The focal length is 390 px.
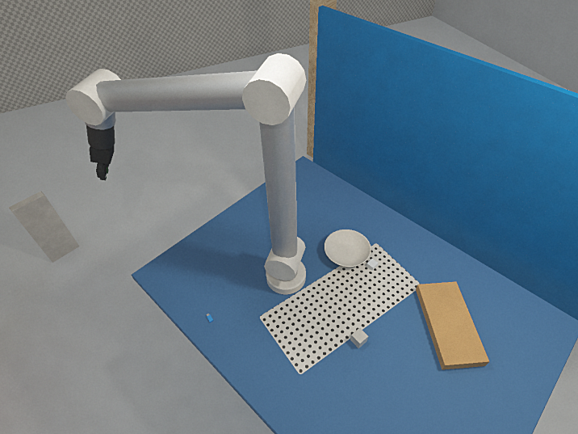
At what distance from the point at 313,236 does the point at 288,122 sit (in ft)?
2.07

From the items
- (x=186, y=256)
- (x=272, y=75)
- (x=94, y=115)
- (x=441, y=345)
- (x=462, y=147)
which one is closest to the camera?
(x=272, y=75)

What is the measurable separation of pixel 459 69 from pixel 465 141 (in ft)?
0.70

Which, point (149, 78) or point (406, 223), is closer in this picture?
point (149, 78)

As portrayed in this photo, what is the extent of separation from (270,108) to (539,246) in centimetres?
95.0

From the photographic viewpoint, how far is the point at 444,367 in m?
1.02

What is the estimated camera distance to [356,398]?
0.99 metres

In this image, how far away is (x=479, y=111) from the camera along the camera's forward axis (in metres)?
1.06

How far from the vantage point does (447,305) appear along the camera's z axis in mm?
1122

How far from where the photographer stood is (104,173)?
108.8 centimetres

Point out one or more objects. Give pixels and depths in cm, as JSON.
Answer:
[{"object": "bowl", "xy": [347, 248], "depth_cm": 130.0}, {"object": "block", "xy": [359, 338], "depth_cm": 106.3}, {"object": "box", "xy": [450, 326], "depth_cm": 108.0}]

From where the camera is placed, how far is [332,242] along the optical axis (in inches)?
51.40

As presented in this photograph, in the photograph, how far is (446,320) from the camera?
109.3 centimetres

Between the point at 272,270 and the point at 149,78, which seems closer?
the point at 149,78

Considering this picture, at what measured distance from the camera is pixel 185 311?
116.4 centimetres

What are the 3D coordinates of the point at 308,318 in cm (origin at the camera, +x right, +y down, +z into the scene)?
(5.8, 29.4, 114.1)

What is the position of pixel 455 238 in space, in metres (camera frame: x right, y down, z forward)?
(0.597, 0.078, 1.385)

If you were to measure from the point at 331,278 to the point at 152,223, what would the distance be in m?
1.56
